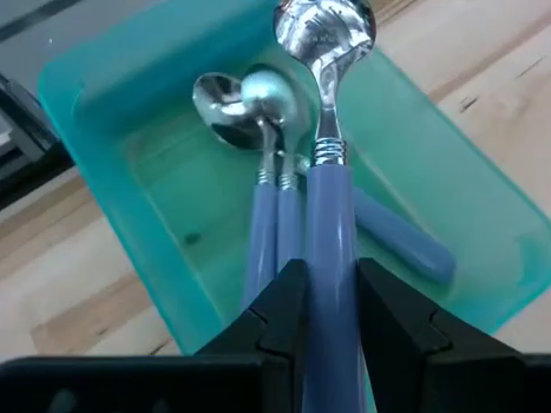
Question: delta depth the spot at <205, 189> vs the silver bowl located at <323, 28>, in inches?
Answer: about 3.7in

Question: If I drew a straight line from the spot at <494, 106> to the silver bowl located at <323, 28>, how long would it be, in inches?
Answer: about 6.0in

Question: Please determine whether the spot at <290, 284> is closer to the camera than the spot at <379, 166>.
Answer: yes

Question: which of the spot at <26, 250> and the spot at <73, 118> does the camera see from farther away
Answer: the spot at <26, 250>

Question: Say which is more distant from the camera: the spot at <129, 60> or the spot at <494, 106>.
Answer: the spot at <494, 106>

